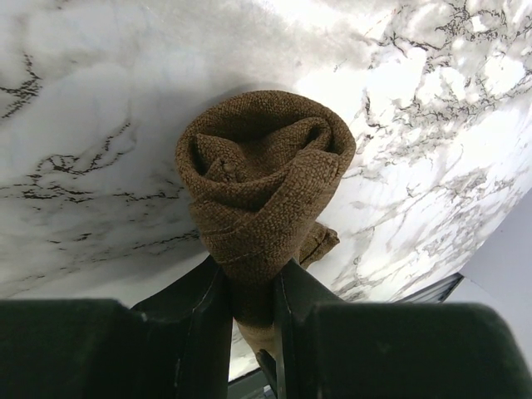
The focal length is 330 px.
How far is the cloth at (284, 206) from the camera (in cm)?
10.1
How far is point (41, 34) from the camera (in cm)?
7.2
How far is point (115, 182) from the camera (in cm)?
10.4
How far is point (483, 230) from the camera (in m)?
0.541
